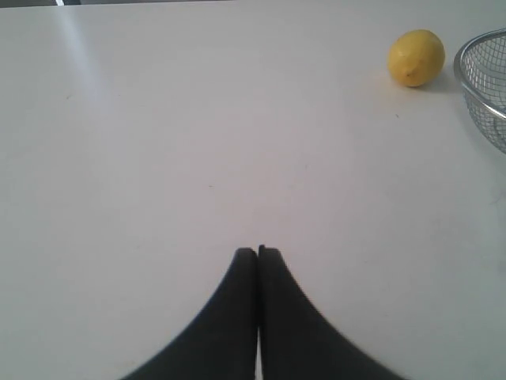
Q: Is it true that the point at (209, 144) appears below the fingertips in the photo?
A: no
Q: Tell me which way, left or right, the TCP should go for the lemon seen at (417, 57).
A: right
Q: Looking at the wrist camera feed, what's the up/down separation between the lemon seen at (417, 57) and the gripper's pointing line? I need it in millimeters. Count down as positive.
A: -43
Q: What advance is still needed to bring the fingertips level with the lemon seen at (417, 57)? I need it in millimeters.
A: 284
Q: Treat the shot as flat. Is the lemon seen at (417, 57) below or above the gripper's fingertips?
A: above
